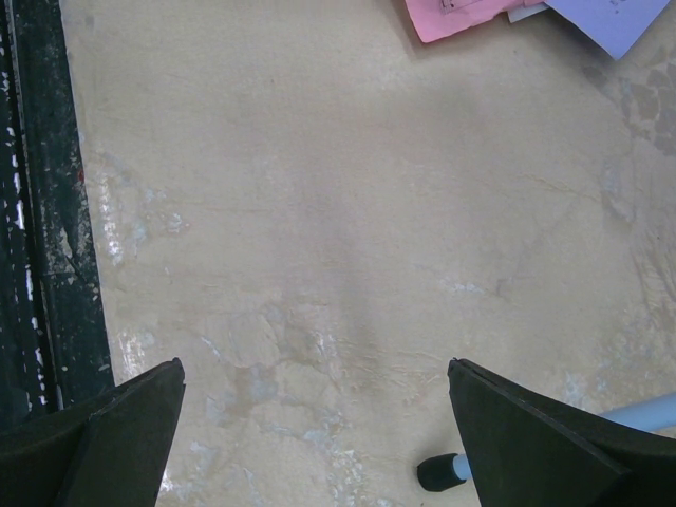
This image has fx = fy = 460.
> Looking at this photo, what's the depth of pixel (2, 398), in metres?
Approximately 0.264 metres.
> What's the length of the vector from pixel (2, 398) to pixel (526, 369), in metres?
Approximately 0.327 metres.
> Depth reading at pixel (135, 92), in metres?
Approximately 0.307 metres.
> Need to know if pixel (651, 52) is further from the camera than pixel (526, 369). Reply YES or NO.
YES.
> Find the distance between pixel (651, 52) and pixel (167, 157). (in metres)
Approximately 0.368 metres.
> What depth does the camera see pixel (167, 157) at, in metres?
Approximately 0.302 metres.
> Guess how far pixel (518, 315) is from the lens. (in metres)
Approximately 0.309 metres.
